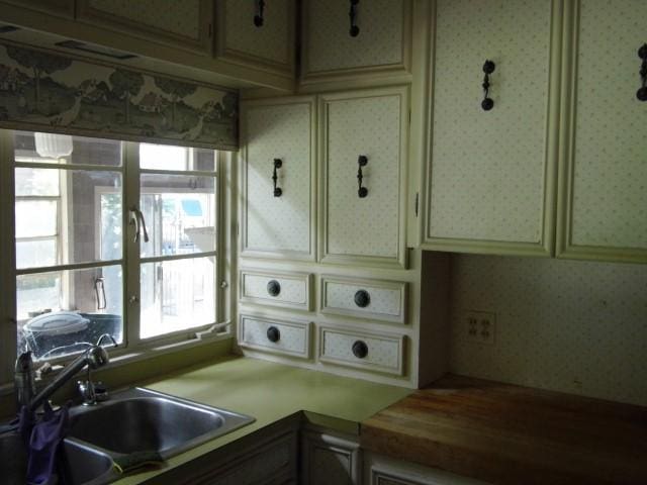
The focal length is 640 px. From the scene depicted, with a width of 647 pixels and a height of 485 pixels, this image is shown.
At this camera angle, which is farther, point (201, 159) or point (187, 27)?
point (201, 159)

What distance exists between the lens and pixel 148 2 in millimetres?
1804

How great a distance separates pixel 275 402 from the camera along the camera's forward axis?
6.63 feet

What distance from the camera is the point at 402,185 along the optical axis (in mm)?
2146

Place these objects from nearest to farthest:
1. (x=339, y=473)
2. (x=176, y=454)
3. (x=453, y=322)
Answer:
(x=176, y=454) → (x=339, y=473) → (x=453, y=322)

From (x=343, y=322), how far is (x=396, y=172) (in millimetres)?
582

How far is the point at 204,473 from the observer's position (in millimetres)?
1647

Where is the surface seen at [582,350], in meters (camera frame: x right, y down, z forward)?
(0.86, 0.36, 2.11)

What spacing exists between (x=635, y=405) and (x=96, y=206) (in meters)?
1.85

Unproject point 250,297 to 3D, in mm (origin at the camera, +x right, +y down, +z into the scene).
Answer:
(-294, 221, 2555)

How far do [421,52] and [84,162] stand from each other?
3.70 ft

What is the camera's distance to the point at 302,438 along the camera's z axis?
1981mm

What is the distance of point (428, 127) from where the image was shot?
2.00 meters

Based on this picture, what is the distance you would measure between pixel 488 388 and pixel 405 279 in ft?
1.56

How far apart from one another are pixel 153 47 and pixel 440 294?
1.25 meters

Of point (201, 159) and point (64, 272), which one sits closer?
point (64, 272)

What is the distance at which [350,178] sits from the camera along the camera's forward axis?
2.27m

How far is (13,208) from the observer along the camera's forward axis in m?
1.86

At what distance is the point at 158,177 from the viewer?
2305mm

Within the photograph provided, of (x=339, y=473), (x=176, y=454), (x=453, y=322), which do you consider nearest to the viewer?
(x=176, y=454)

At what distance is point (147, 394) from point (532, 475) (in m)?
1.19

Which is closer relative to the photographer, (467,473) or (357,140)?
(467,473)

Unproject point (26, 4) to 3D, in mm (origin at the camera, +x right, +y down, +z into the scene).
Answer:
(-708, -568, 1521)
